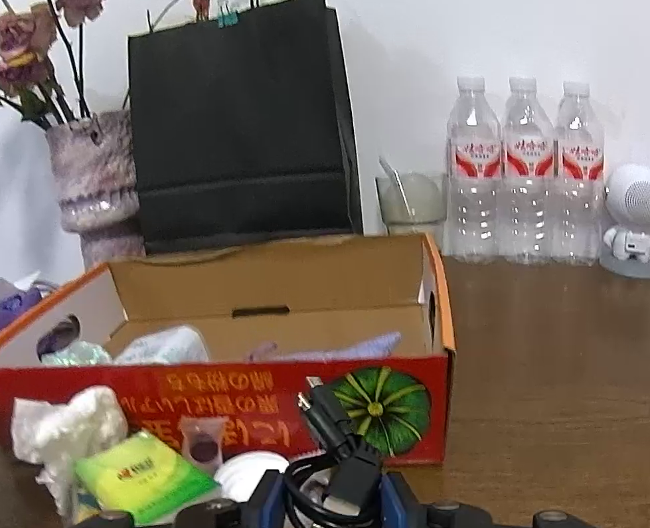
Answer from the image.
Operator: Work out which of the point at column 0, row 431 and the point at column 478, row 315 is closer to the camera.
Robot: The point at column 0, row 431.
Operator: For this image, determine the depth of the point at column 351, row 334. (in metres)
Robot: 0.417 metres.
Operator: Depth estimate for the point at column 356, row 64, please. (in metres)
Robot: 0.590 metres.
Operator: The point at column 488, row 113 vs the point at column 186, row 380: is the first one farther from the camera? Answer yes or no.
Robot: Yes.
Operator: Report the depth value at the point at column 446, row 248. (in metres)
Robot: 0.593 metres.
